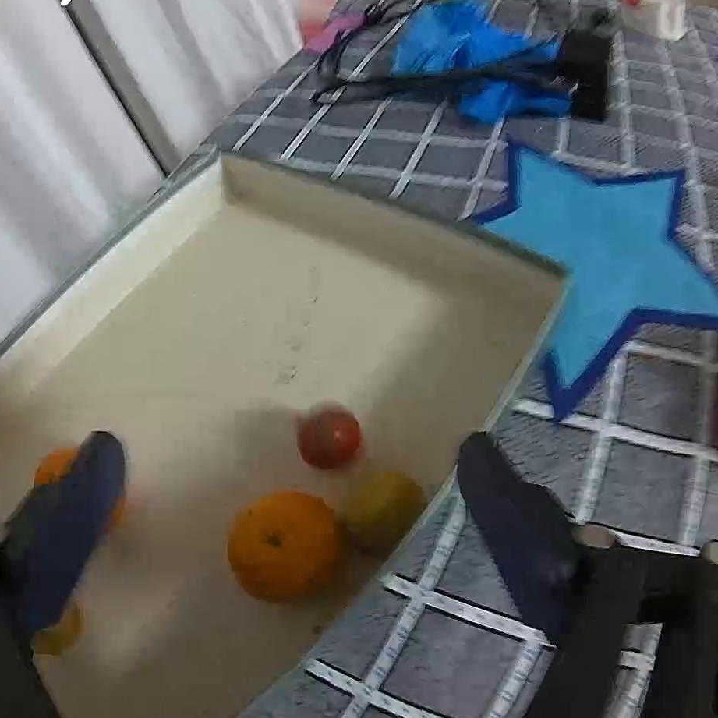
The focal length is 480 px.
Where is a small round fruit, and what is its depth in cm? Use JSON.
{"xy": [330, 436], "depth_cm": 16.1}
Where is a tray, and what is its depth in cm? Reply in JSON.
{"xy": [265, 291], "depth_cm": 22.8}
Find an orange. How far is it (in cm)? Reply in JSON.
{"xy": [282, 542], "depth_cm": 12.6}
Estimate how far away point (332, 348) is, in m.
0.197
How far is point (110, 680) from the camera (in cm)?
13.0
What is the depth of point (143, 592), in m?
0.152
